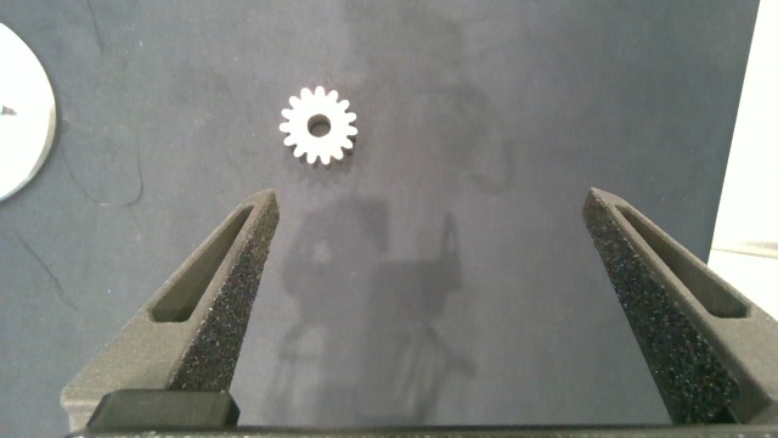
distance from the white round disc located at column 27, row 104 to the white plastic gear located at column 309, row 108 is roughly 18.4 cm
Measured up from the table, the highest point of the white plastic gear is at 3.3 cm.
